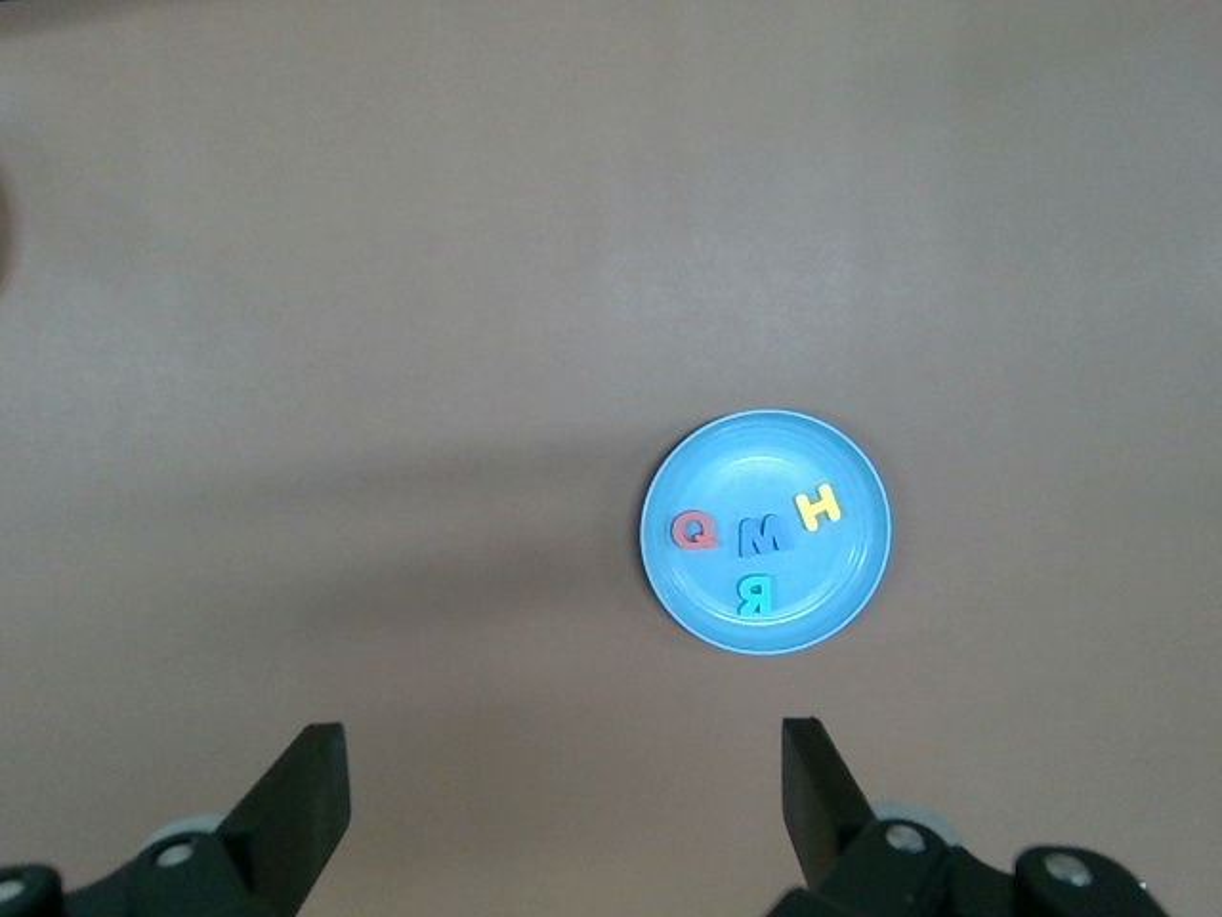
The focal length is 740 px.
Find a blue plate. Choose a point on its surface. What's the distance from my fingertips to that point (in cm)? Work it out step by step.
Where the fingertips would meet: pixel (566, 730), depth ≈ 16.4 cm
Blue plate: pixel (766, 520), depth ≈ 59.8 cm
Forward = object depth − fingertip depth = 59.8 − 16.4 = 43.4 cm
Right of the fingertips ≈ 13.3 cm
Down from the fingertips ≈ -1.2 cm
Total distance = √(forward² + right² + down²) = √(43.4² + 13.3² + (-1.2)²) = 45.4 cm
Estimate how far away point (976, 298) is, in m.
0.58
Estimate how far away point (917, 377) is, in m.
0.59
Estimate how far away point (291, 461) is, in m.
0.61
